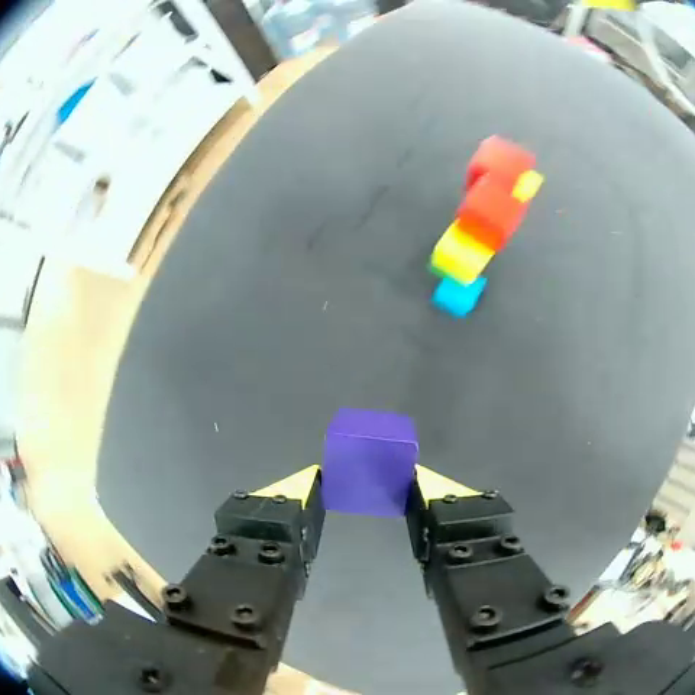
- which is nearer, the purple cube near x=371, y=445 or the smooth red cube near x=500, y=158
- Looks like the purple cube.
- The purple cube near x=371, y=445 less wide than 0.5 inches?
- No
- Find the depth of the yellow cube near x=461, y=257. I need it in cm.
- The yellow cube near x=461, y=257 sits about 16.9 centimetres away.
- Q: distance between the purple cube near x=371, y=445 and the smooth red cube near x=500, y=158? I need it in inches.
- 6.6 inches
